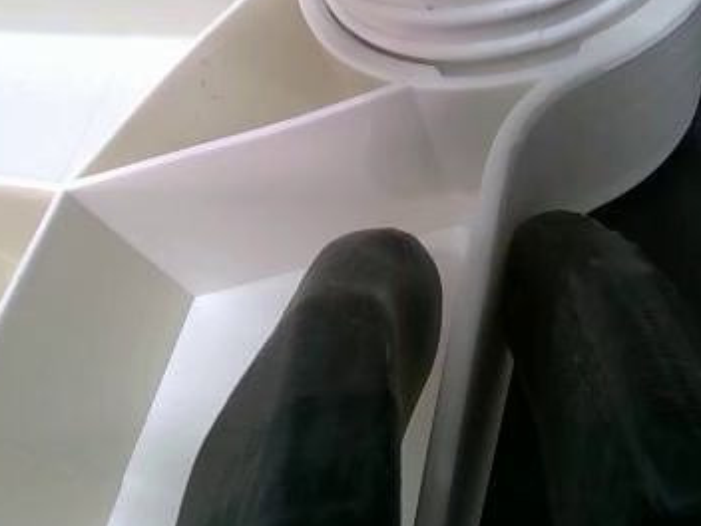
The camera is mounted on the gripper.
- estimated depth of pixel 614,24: 92mm
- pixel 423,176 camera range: 118mm
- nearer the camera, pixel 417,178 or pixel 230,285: pixel 417,178
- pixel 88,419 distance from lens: 133mm
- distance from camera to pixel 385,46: 103mm
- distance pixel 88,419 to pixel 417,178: 65mm
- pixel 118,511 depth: 139mm
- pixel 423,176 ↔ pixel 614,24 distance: 37mm
